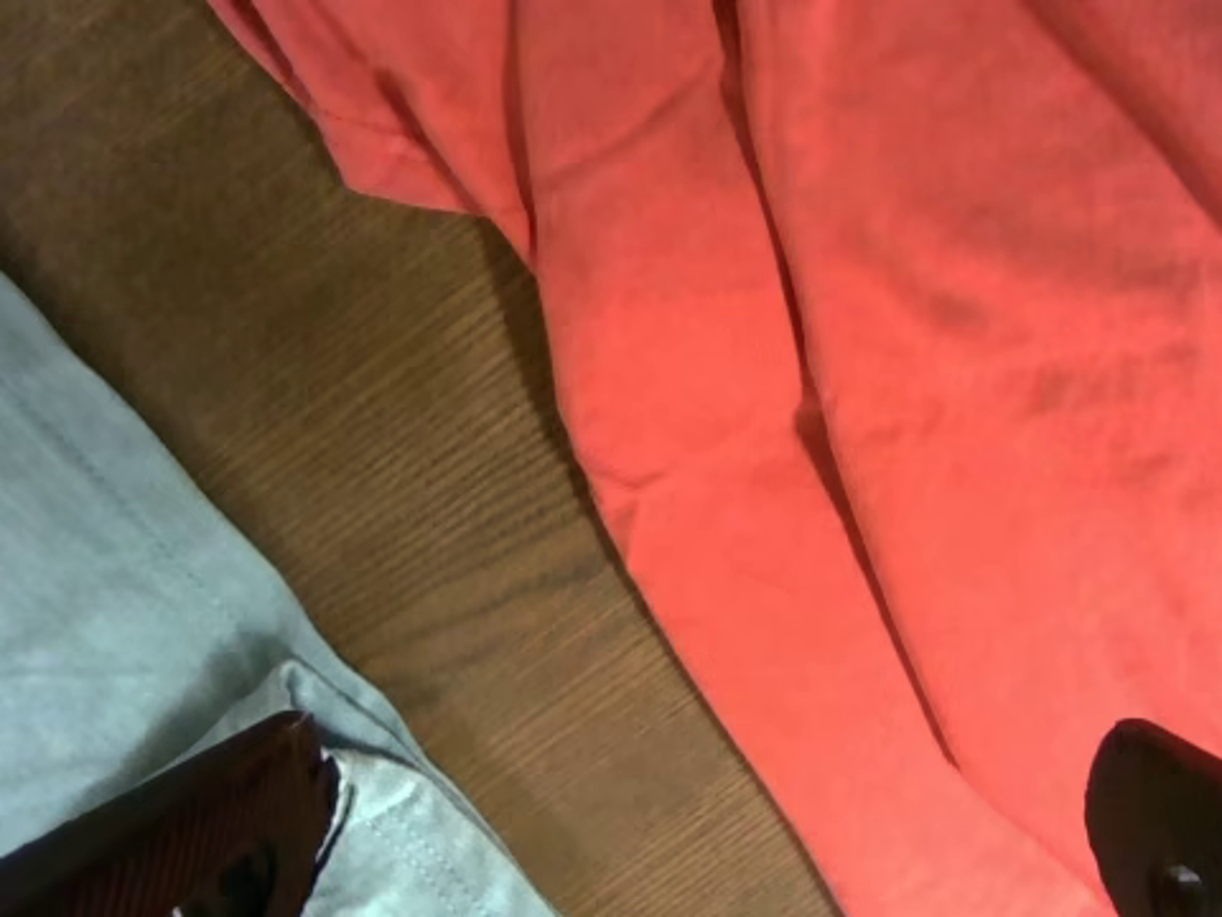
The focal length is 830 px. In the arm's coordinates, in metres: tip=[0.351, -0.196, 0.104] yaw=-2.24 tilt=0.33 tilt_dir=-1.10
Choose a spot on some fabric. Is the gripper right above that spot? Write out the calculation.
Fabric: at (108, 632)
Going straight down, the gripper lands at: (648, 548)
Error right in the image ≈ -0.124 m
Error up in the image ≈ -0.019 m
Image right, in the arm's axes = (cos(yaw), sin(yaw)) = (cos(-2.24), sin(-2.24)) = (-0.620, -0.784)
Image up, in the arm's axes = (-sin(yaw), cos(yaw)) = (0.784, -0.620)
Move = error right × image right + error up × image up = -0.124 × (-0.620, -0.784) + (-0.019) × (0.784, -0.620) = (0.062, 0.109) m
Target = tip + move = (0.351, -0.196) + (0.062, 0.109) = (0.413, -0.087) m
Length of the move = √(0.062² + 0.109²) = 0.125 m
Lined up (within 0.02 m)? 0.125 ≥ 0.02, so no
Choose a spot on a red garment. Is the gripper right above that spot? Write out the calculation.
Red garment: at (1113, 238)
Going straight down, the gripper lands at: (648, 548)
Error right in the image ≈ 0.116 m
Error up in the image ≈ 0.075 m
Image right, in the arm's axes = (cos(yaw), sin(yaw)) = (cos(-2.24), sin(-2.24)) = (-0.620, -0.784)
Image up, in the arm's axes = (-sin(yaw), cos(yaw)) = (0.784, -0.620)
Move = error right × image right + error up × image up = 0.116 × (-0.620, -0.784) + 0.075 × (0.784, -0.620) = (-0.013, -0.137) m
Target = tip + move = (0.351, -0.196) + (-0.013, -0.137) = (0.338, -0.333) m
Length of the move = √((-0.013)² + (-0.137)²) = 0.138 m
Lined up (within 0.02 m)? 0.138 ≥ 0.02, so no
